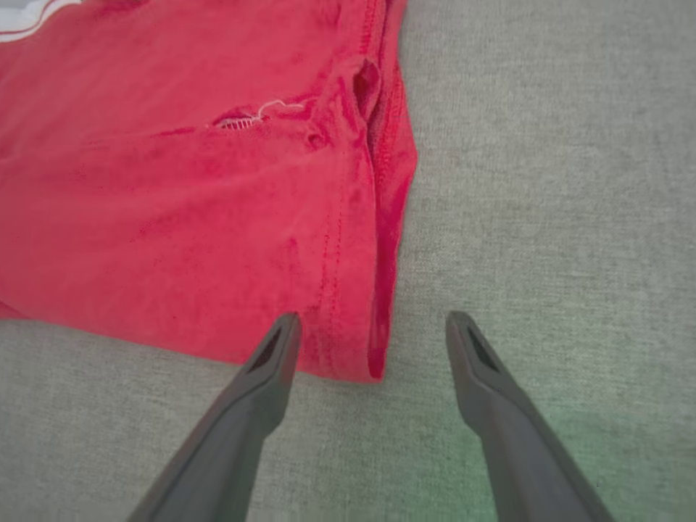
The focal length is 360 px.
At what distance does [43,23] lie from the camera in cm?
25.7

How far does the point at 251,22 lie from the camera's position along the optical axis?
20.0cm

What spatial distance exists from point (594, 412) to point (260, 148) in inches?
6.23

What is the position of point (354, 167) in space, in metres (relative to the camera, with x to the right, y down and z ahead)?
(0.002, -0.035, 0.134)

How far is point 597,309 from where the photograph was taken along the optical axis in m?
0.115

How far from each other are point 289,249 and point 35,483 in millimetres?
155

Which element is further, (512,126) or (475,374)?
(512,126)

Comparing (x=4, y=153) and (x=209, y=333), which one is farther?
(x=4, y=153)

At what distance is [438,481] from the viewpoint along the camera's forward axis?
11.2 centimetres

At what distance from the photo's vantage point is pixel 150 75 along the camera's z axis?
20.5 centimetres

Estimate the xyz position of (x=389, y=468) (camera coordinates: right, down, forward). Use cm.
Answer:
(1.4, 6.8, 11.7)

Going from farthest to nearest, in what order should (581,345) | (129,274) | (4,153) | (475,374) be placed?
1. (4,153)
2. (129,274)
3. (581,345)
4. (475,374)

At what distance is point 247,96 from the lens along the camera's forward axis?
17.8cm

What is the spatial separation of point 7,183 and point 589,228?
0.284 metres

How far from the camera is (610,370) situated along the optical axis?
0.108m

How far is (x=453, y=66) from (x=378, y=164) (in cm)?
7.1

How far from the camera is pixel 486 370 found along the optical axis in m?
0.080
